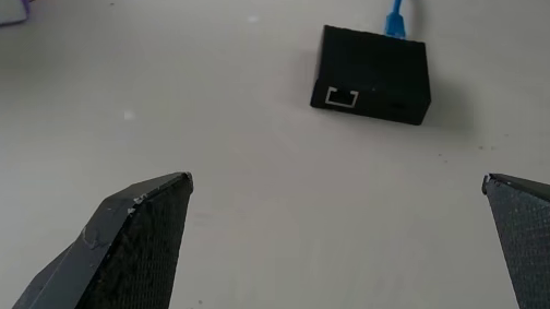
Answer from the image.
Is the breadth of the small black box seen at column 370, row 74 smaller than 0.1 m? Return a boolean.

True

